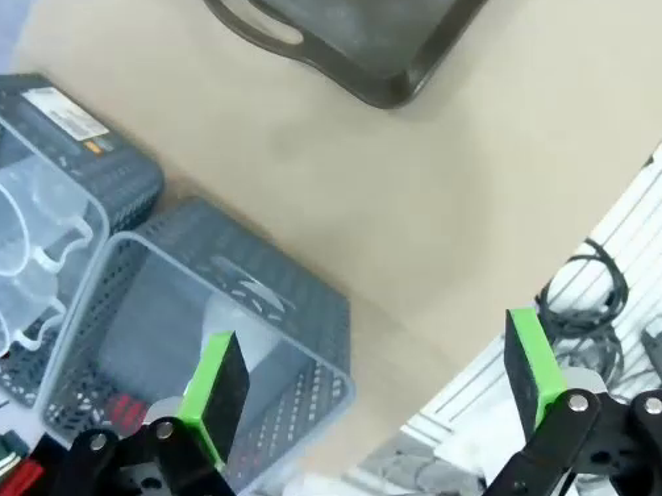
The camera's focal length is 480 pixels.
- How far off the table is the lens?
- The camera is at 41.3 cm.
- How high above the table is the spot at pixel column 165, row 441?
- It's 34.6 cm up.
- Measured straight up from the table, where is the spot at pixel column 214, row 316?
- Its height is 4.1 cm.
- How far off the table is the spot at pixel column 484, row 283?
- It's 0.0 cm up.
